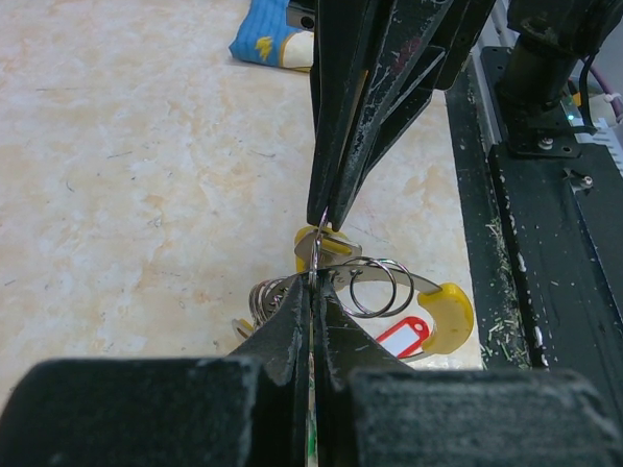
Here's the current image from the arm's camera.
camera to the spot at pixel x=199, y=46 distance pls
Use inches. 21 in
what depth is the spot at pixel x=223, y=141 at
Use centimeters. 42 cm
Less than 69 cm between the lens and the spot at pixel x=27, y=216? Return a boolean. true
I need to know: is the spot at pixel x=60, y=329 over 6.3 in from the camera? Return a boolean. true
